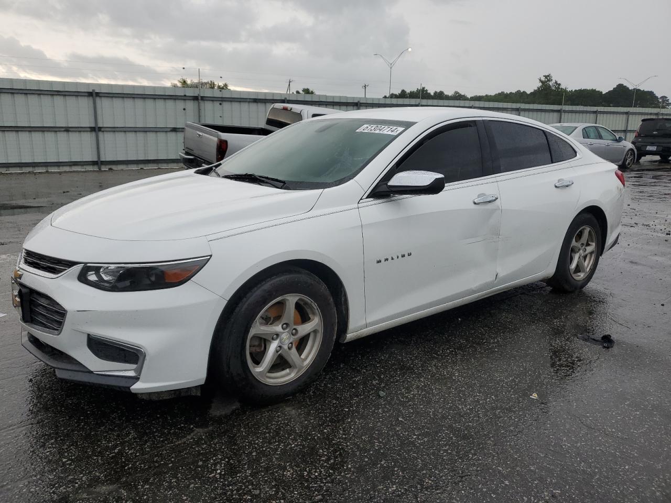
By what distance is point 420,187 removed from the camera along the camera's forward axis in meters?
3.43

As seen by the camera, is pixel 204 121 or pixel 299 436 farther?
pixel 204 121

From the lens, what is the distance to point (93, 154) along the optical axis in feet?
57.0

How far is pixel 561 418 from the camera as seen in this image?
317 centimetres

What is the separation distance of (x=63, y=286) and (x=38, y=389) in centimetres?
95

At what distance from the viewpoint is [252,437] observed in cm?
291

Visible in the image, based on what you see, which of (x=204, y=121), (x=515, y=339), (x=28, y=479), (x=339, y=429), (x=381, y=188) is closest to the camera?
(x=28, y=479)

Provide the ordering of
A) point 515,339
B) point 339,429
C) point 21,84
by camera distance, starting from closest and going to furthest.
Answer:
point 339,429 → point 515,339 → point 21,84

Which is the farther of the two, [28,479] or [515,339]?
[515,339]

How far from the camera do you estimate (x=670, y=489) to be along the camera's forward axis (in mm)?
2570

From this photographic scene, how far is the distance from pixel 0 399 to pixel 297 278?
187 centimetres

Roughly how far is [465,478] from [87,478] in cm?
174

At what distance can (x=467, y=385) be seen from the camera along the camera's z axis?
354 cm

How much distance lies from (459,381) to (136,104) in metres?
16.9

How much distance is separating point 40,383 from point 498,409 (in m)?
2.77

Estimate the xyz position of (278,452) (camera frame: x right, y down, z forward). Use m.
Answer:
(-0.28, 1.00, 2.79)

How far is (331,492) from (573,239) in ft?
11.8

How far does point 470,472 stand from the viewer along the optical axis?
8.70 feet

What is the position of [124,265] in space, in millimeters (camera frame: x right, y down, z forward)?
(-1042, 71, 2770)

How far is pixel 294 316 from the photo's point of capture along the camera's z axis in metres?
3.24

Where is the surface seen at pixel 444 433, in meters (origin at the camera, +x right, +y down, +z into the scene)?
(0.58, 0.97, 2.98)

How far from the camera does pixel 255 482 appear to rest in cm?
256

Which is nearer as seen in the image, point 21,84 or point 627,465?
point 627,465
